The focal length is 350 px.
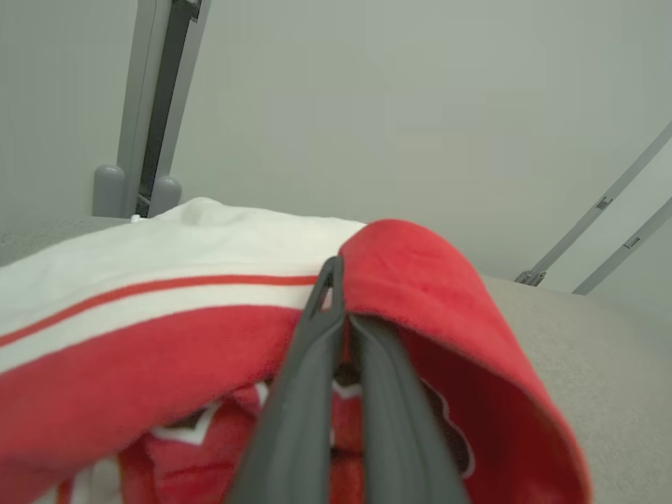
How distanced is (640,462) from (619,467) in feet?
0.137

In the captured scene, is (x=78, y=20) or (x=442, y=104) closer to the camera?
(x=78, y=20)

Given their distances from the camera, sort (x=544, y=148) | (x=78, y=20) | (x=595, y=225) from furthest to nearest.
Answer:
(x=595, y=225) → (x=544, y=148) → (x=78, y=20)

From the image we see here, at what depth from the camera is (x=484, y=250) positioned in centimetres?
93.7

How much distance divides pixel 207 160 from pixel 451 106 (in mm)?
428

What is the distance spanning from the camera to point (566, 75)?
24.41 inches

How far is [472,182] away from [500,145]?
92 millimetres

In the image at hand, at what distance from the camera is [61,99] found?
42.9 centimetres

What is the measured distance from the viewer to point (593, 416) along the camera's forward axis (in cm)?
30.6

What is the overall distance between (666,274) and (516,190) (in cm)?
35.2

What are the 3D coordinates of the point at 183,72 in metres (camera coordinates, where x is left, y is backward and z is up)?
(0.201, -0.451, 0.236)

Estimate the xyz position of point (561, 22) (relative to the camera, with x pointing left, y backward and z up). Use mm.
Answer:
(-380, -546, 390)

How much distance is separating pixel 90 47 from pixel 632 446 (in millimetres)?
719

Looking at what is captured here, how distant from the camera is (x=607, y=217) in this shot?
787 millimetres

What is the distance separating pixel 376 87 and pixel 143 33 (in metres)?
0.324

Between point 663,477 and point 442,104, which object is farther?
point 442,104

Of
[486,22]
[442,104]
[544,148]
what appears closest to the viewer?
[486,22]

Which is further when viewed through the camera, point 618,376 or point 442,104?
point 442,104

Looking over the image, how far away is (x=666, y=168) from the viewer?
68.7 cm

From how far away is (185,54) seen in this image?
0.438m

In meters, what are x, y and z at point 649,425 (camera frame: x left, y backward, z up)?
(-0.333, -0.337, -0.185)

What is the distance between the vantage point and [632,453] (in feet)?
0.945

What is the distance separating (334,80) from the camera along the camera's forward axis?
514 millimetres
